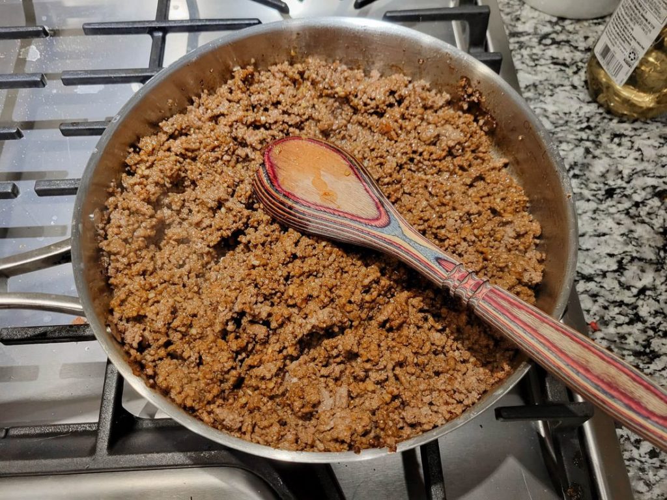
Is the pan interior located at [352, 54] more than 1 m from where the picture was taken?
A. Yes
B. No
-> B
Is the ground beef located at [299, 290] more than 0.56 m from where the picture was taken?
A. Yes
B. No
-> B
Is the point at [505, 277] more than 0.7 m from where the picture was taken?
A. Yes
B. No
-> B
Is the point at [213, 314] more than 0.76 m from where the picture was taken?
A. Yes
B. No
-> B
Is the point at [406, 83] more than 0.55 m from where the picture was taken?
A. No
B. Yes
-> A
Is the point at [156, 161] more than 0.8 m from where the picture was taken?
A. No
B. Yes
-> A
